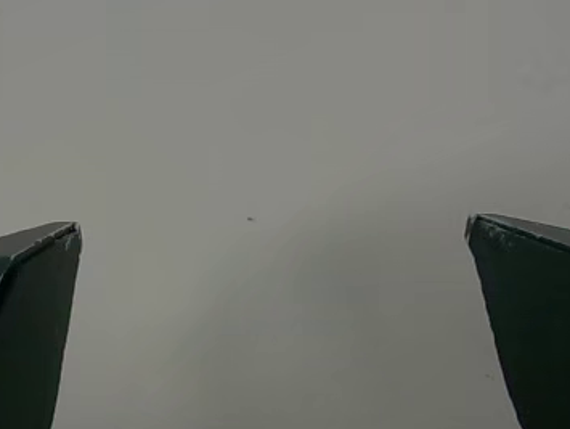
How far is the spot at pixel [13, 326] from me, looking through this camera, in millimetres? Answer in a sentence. The range from the camera to the spot at pixel [13, 326] is 70 millimetres.
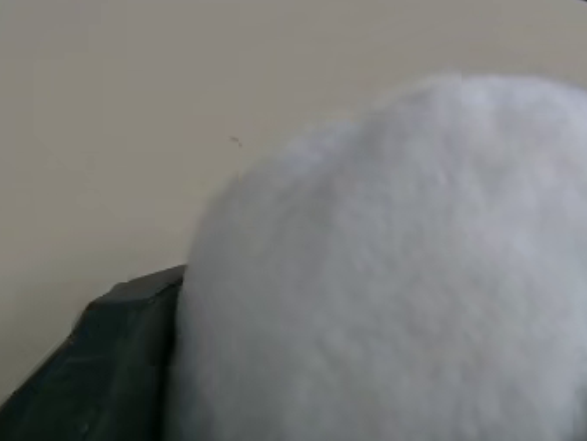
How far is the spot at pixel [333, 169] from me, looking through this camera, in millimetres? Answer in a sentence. The range from the camera to the spot at pixel [333, 169] is 79 millimetres.
